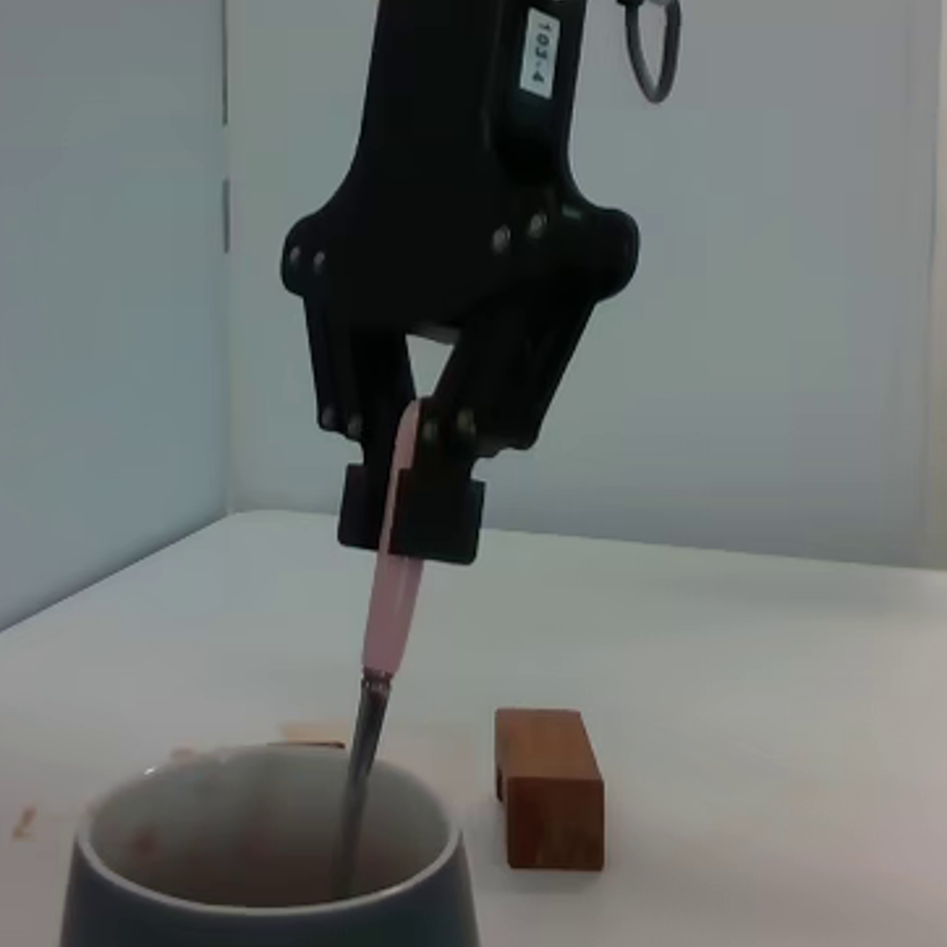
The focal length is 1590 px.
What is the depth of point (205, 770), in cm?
36.2
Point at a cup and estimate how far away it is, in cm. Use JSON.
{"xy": [270, 875], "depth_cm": 36.0}
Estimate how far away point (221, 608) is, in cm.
78.5
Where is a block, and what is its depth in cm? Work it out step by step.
Pixel: (550, 788)
Opposite edges: (495, 788), (602, 788)
Size in pixels = 602 - 495 = 107 px
Actual size ≈ 3.3 cm
Depth = focal length * actual size / size in pixels = 1590 * 3.3 / 107 = 49.0 cm
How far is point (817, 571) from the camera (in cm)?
82.5
